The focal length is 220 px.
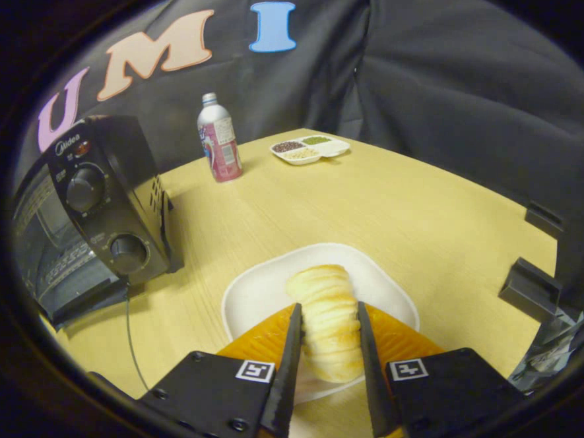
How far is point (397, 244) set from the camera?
0.22 meters

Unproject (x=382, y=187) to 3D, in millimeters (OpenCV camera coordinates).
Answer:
(145, -61, 326)

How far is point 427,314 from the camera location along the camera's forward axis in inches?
5.56

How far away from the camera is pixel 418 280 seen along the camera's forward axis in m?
0.17

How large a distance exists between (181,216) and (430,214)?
14.80 inches

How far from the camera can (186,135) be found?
1.809 feet

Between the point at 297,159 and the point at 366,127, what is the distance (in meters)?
0.58

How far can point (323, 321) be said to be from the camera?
121 millimetres

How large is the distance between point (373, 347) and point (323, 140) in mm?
519

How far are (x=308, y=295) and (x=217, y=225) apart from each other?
0.610ft

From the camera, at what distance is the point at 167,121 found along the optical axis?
19.25 inches

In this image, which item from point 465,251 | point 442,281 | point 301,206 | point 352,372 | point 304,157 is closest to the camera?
point 352,372

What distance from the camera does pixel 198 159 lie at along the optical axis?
1.986 ft

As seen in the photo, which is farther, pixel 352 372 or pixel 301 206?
pixel 301 206

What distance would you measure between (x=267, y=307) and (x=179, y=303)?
97 mm

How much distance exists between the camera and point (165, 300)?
185 millimetres

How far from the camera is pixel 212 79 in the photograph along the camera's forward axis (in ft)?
1.55

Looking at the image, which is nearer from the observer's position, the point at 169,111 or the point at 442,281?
the point at 442,281

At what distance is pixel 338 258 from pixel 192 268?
16.1 cm

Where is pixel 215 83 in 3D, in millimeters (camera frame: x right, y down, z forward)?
(-252, -452, 487)

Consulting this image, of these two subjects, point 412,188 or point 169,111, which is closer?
point 412,188

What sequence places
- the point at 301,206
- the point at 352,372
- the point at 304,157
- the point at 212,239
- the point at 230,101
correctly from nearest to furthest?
the point at 352,372, the point at 212,239, the point at 301,206, the point at 304,157, the point at 230,101

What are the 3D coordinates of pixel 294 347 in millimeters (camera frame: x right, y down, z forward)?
(-2, 73, 91)
